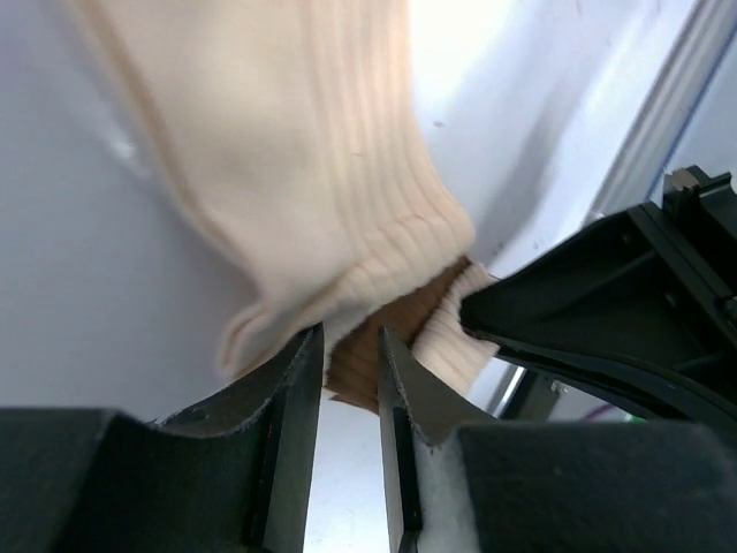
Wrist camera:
Taking 20 cm as the threshold, is pixel column 402, row 228 beyond it from the camera? Format: JSON
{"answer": false}
How far away from the viewer does pixel column 311, row 392 sit in centimetres? Format: JSON
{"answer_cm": 12.2}
So how far away from us is pixel column 143, row 22 in this picture in centimetres? Format: JSON
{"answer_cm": 8.6}
Give me the range from the camera to pixel column 456, row 408. I need it in centimetres. Format: JSON
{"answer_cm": 8.1}
From this vantage point, how far off is pixel column 197, row 30 in centimetres? Format: JSON
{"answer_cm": 9.3}
Give me the range from the camera to pixel column 308, row 134. I need it in centimetres. Format: JSON
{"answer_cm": 12.1}
What's the camera's distance to pixel column 400, row 427 in centimetres? Format: JSON
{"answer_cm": 7.1}
